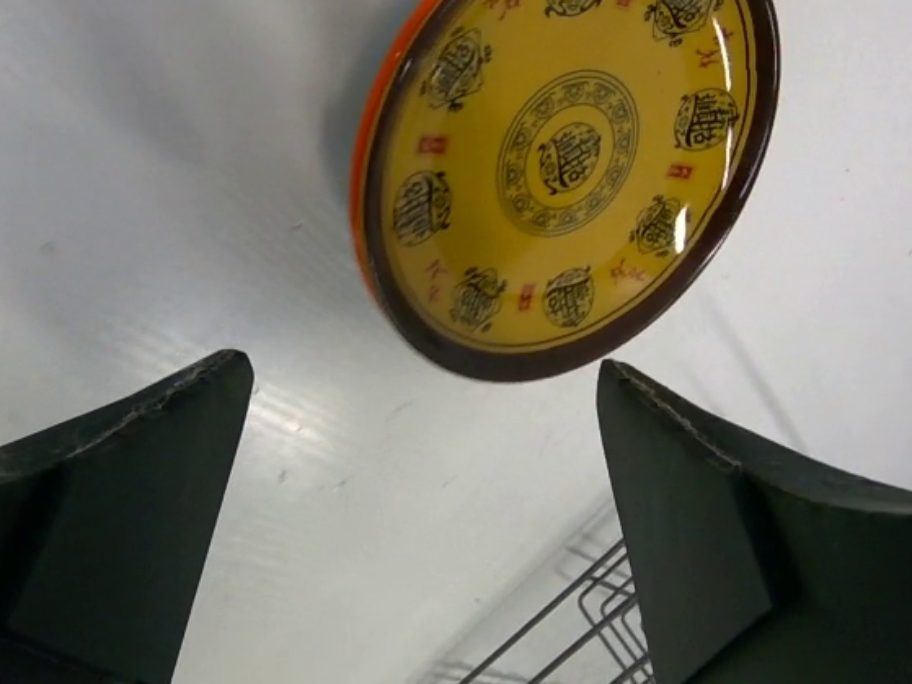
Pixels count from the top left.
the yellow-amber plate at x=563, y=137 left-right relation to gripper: right
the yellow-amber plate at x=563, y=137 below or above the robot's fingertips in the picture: above
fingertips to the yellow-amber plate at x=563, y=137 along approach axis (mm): 84
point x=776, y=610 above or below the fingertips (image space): below
